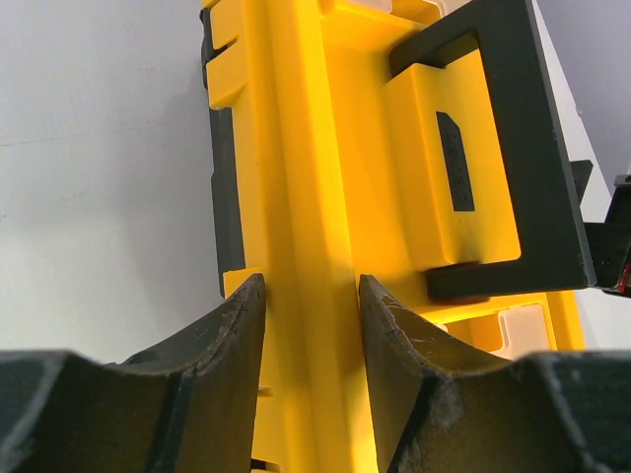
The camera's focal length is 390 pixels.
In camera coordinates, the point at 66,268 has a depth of 25.0cm.
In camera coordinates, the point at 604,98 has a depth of 61.4cm.
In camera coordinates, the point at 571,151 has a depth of 56.5cm.
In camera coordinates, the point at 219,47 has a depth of 16.2cm.
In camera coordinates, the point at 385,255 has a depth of 19.3cm.
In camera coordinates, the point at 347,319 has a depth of 13.4cm.
